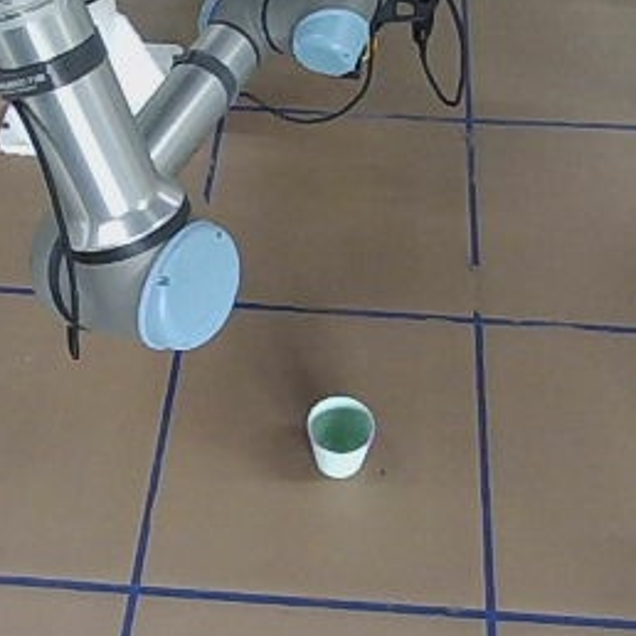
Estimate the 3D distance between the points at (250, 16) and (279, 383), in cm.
45.1
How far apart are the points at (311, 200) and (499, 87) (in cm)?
40.5
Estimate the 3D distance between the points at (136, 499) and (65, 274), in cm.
35.7
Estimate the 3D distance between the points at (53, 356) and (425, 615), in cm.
57.8
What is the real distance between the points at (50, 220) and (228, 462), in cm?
38.2
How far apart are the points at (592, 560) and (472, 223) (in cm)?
52.5
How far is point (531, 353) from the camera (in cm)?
120.6
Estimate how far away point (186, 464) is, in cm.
111.5
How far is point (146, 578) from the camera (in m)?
1.032
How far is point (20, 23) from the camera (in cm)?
66.3
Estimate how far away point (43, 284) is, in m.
0.859
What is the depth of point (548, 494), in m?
1.092
